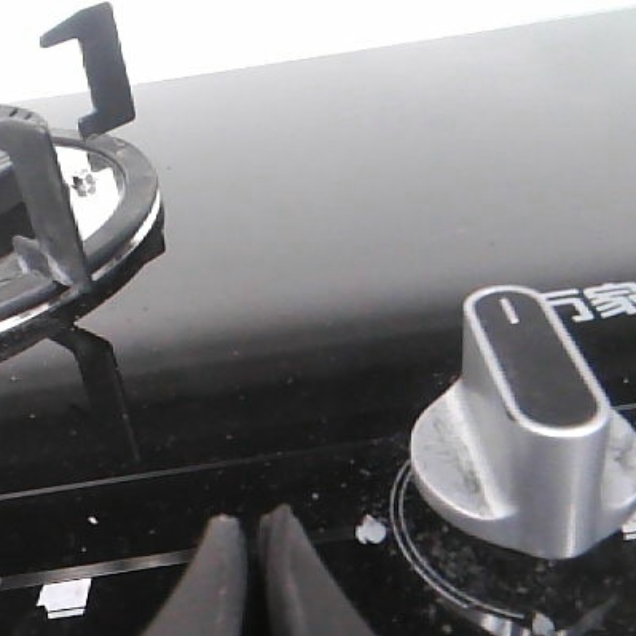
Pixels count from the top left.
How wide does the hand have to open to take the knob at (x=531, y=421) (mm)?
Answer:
37 millimetres
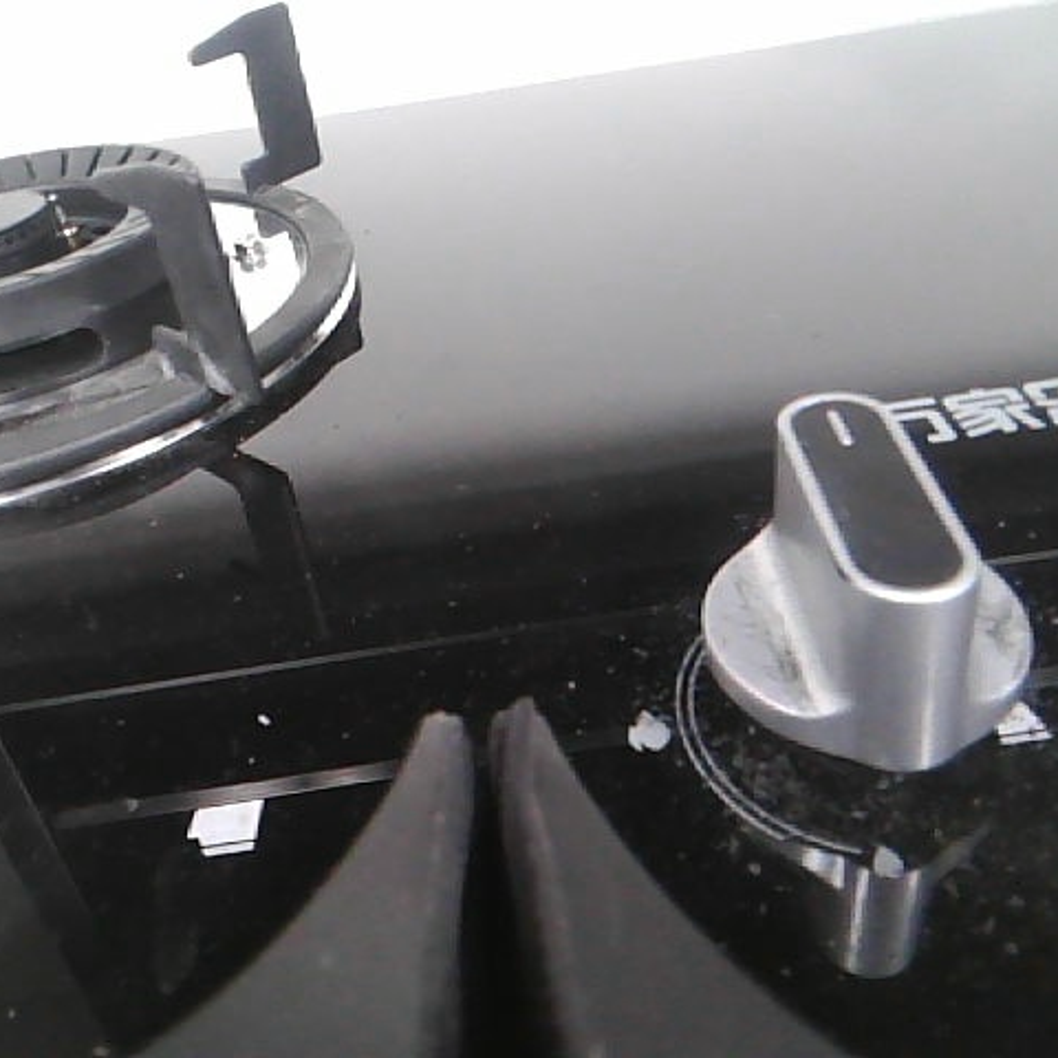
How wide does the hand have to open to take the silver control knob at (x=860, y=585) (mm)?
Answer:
37 millimetres
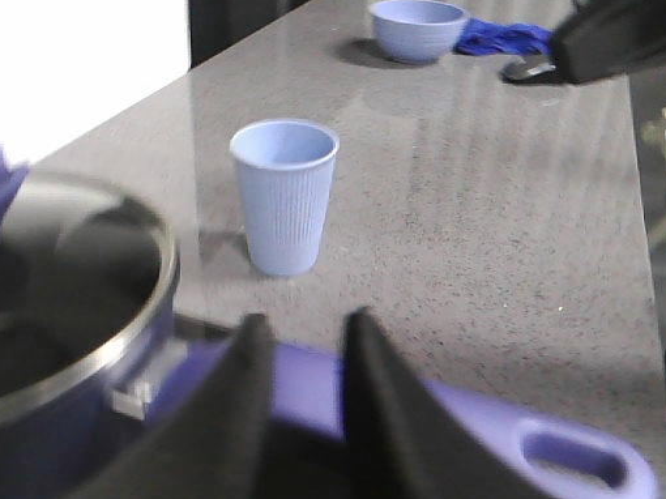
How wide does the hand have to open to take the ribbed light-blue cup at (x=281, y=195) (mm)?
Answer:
69 millimetres
